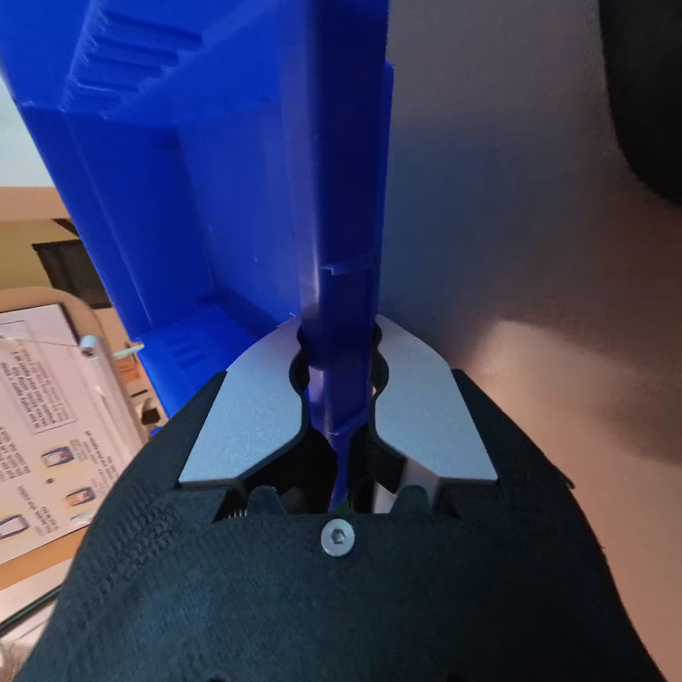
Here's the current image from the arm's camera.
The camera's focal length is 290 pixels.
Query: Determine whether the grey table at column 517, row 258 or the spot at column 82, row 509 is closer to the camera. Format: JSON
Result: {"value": "grey table at column 517, row 258"}
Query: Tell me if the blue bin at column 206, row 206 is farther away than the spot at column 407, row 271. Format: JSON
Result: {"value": true}
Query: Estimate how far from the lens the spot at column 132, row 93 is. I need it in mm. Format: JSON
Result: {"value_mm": 183}
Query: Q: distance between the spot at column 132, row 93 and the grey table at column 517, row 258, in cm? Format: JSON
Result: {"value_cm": 25.0}
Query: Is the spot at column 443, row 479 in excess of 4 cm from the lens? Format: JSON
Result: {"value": true}
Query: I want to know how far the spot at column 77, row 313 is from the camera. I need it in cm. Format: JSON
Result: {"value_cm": 32.4}
